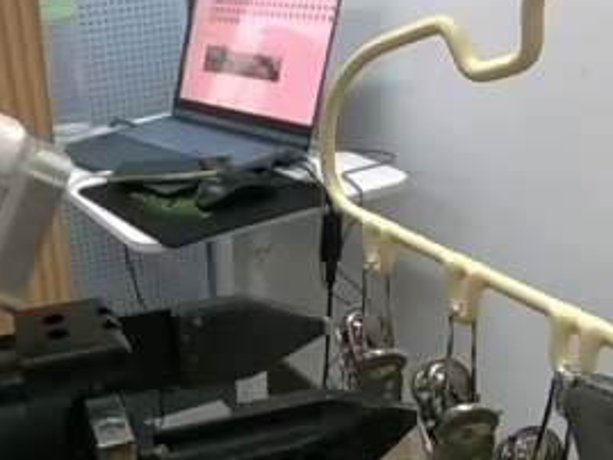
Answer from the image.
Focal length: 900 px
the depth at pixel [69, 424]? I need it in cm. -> Somewhere near 22.6 centimetres.
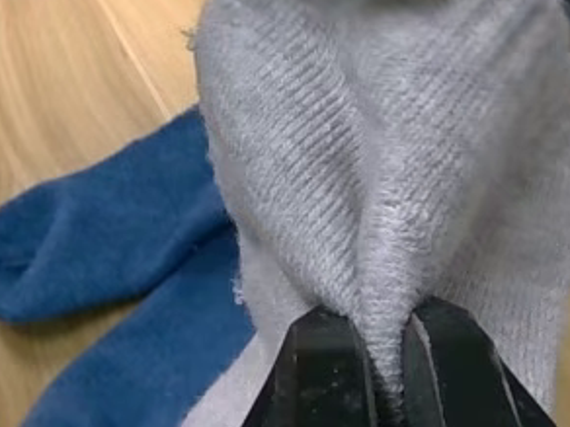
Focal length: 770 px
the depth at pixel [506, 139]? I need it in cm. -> Somewhere near 9.4 centimetres.
